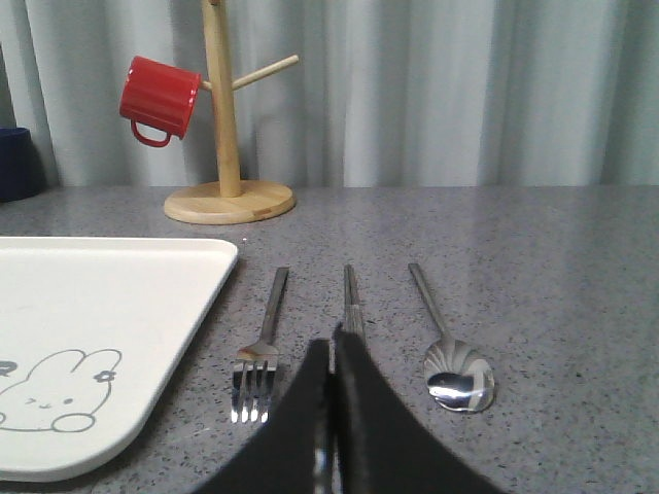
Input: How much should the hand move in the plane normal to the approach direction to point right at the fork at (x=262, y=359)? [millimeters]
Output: left 39mm and down 89mm
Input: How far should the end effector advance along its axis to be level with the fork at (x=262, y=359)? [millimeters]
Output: about 136mm
